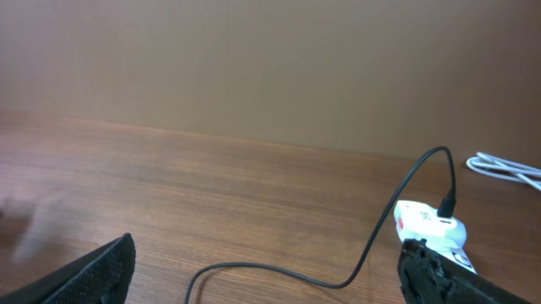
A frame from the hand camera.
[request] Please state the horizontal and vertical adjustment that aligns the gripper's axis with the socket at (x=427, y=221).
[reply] The gripper should go 18.4 cm to the right and 13.4 cm down.
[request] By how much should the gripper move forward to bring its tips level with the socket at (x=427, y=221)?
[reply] 18.3 cm more.
